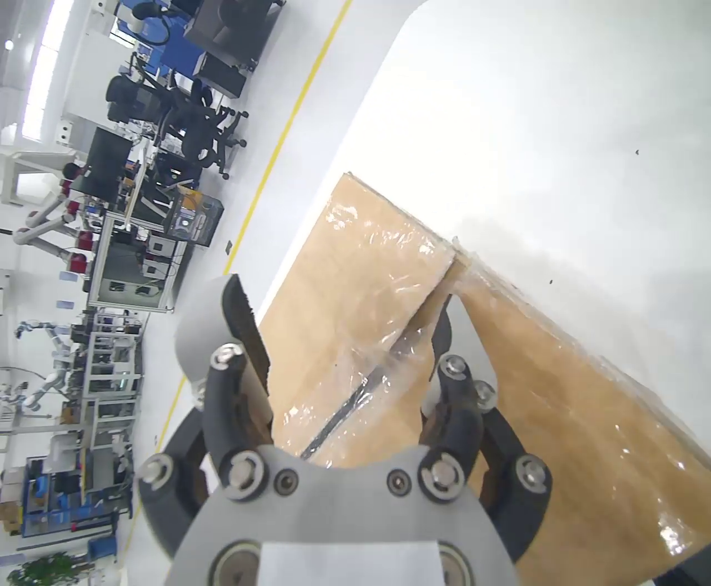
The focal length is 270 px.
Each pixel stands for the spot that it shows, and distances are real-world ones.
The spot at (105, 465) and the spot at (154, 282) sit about 2.91 m from each other.
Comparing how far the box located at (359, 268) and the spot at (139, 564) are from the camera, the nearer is the box located at (359, 268).
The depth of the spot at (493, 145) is 0.29 m.
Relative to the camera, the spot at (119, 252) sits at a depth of 3.06 m.
